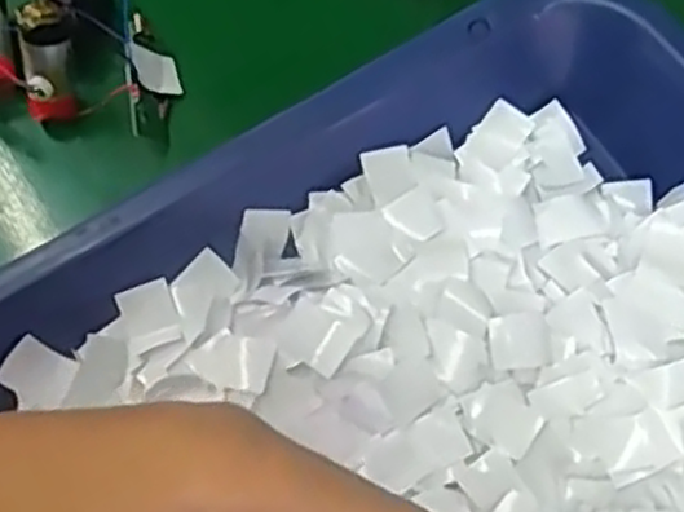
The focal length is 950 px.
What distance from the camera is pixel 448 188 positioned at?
288 millimetres

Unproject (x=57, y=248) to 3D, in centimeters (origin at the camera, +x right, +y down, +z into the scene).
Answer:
(-7.9, -0.2, 26.5)

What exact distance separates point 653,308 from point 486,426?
0.194 feet

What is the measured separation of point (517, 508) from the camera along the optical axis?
10.09 inches

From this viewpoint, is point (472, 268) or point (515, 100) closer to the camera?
point (472, 268)

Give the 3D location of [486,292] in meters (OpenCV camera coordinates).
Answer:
(0.041, 0.010, 0.274)

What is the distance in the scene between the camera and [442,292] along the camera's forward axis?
27.3 cm

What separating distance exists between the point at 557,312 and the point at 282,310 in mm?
78

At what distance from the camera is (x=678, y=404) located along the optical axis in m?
0.266

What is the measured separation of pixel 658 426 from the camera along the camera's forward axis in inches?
10.28

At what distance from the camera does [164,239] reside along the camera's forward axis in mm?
274

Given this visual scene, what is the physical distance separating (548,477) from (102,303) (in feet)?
0.436

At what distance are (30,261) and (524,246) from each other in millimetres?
142

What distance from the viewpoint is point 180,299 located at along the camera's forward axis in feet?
0.917

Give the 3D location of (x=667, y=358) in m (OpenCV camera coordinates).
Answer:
(0.091, 0.029, 0.267)

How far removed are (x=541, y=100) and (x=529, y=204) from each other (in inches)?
1.53

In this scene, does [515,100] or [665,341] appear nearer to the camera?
[665,341]

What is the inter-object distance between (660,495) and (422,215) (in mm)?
101

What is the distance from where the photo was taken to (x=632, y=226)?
286mm

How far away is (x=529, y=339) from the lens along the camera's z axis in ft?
0.881
